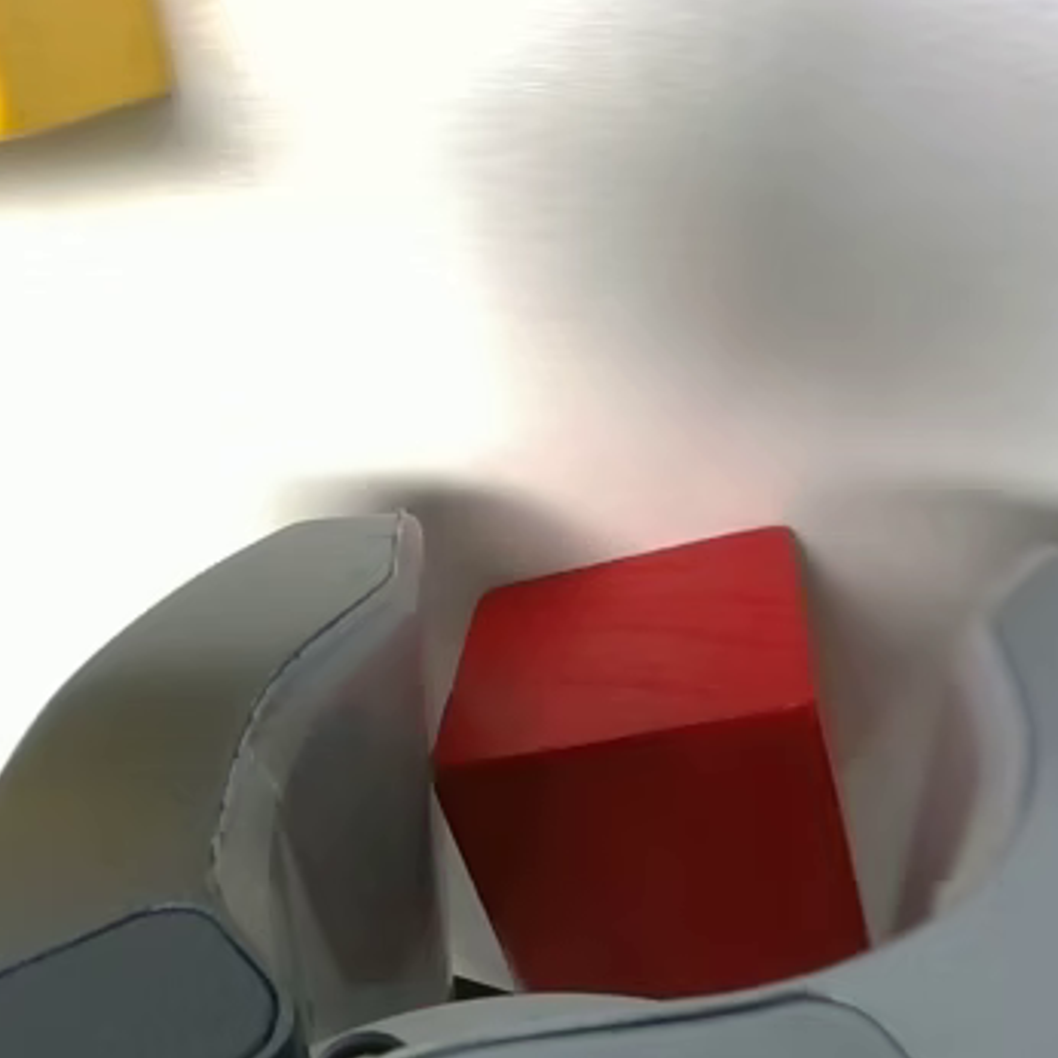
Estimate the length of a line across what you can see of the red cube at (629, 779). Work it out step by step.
Actual span ≈ 3.9 cm
Edges: (444, 812), (826, 745)
Span in pixels = √((826 − 444)² + (812 − 745)²) = 388 px
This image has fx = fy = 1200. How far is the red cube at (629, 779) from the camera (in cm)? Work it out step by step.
Depth = focal length × actual span ÷ span in pixels = 1200 × 3.9 ÷ 388 = 12.1 cm
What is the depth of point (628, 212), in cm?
13.2
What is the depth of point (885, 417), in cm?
13.8
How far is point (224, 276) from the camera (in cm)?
14.4
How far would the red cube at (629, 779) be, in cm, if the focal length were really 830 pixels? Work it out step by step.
Depth = focal length × actual span ÷ span in pixels = 830 × 3.9 ÷ 388 = 8.3 cm
